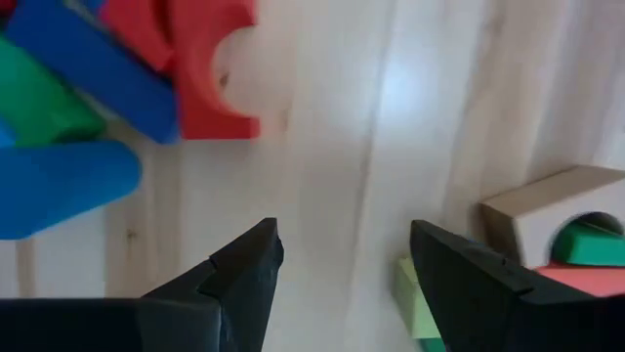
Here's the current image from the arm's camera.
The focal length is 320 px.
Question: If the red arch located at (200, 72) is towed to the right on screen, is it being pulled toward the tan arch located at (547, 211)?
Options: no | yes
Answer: yes

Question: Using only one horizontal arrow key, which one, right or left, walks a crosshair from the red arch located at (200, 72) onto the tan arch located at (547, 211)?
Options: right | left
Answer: right

